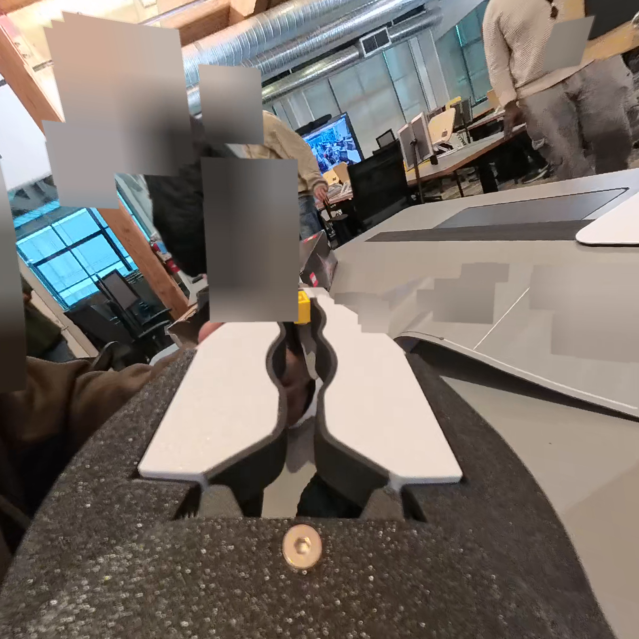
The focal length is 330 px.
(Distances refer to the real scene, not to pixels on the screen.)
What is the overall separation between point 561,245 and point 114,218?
302.8cm

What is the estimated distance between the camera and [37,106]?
2.259m

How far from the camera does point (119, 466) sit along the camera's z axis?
2.44 inches

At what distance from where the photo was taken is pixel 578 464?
16.6 cm

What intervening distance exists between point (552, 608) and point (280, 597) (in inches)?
1.57

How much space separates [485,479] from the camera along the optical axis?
6.6 cm

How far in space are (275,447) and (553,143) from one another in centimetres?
238.2

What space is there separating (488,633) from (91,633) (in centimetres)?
5.1

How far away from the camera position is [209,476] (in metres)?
0.062

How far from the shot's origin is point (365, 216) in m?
2.374

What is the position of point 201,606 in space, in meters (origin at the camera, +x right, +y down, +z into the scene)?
(-0.016, 0.038, 0.043)

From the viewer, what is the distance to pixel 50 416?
0.992 feet

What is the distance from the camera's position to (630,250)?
29.5cm

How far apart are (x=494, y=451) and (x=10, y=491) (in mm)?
383

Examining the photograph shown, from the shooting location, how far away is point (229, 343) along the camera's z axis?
0.316 ft

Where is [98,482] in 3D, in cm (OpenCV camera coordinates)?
(-4.2, 3.1, 5.9)

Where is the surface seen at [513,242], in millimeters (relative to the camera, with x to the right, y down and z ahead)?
(233, -94, 412)

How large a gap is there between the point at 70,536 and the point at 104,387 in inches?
13.13
